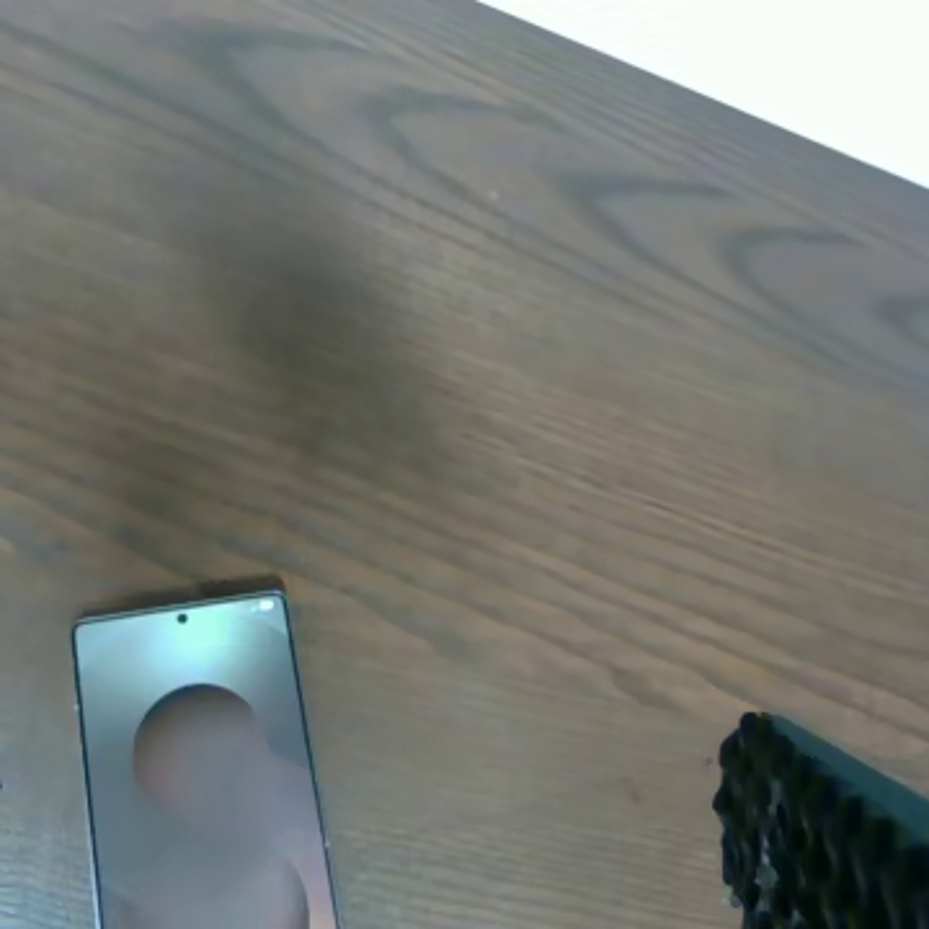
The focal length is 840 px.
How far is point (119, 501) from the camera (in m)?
0.314
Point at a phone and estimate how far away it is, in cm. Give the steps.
Location: (205, 801)
Edges: (87, 779), (311, 756)
Apparent span = √((311 − 87)² + (779 − 756)²) = 225 px
Real span ≈ 7.5 cm
Distance from the camera = focal length × real span / apparent span = 840 × 7.5 / 225 = 28.0 cm
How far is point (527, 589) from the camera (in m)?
0.350
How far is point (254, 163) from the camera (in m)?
0.379
